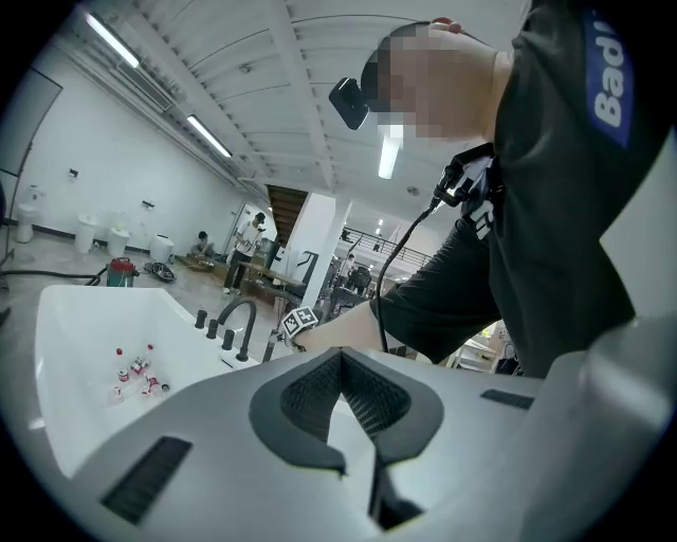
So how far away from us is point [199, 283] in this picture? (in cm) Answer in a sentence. Point [199, 283] appears at a camera distance of 254.2 cm.
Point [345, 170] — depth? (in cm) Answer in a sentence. The distance between the lens and point [345, 170] is 272.4 cm.
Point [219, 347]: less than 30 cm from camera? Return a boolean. false
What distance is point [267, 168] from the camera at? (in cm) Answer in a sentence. The range from the camera to point [267, 168] is 333.5 cm.
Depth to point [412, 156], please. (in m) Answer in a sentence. Point [412, 156] has a depth from the camera of 1.818 m.
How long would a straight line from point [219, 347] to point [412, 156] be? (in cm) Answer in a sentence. The distance separating point [219, 347] and point [412, 156] is roughly 277.1 cm.
